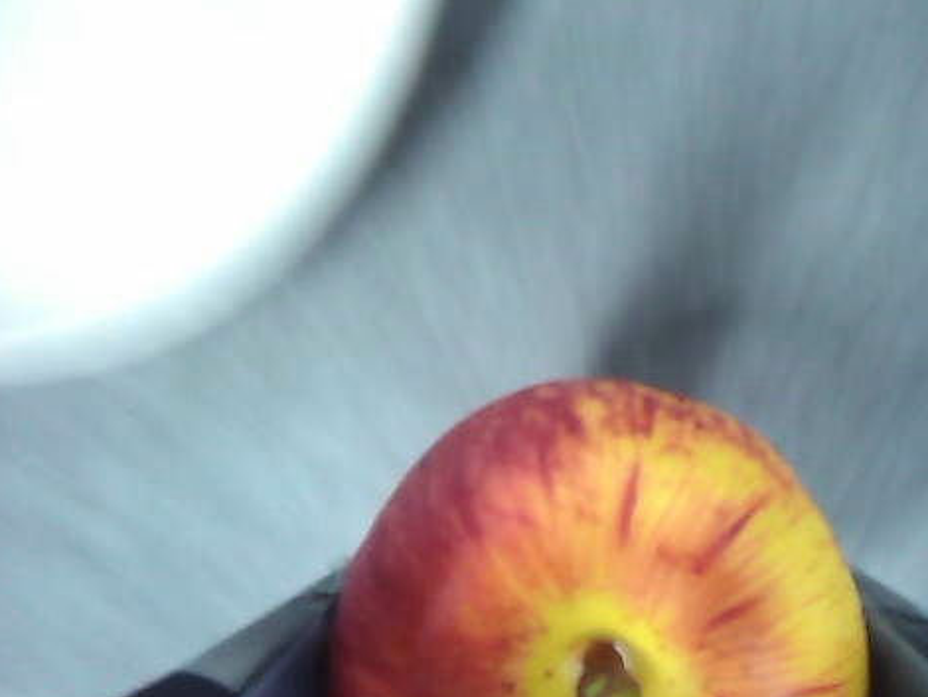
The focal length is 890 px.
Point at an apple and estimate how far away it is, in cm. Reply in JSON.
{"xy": [601, 609], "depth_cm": 9.7}
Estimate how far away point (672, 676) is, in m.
0.097
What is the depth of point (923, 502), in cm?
18.5
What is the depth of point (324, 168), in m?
0.181
